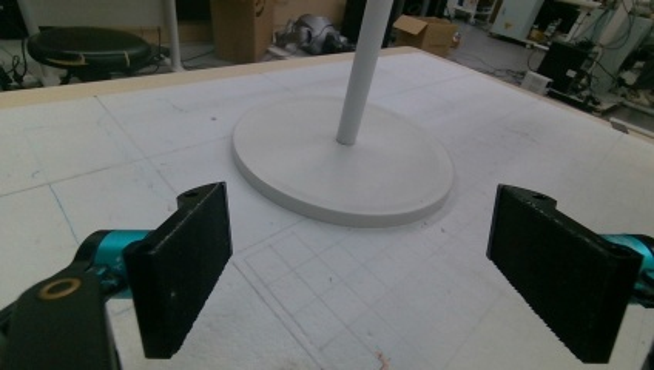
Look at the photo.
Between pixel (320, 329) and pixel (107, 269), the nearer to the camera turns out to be pixel (107, 269).
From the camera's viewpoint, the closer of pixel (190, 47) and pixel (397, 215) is pixel (397, 215).
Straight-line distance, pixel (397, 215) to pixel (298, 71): 32.1 cm.
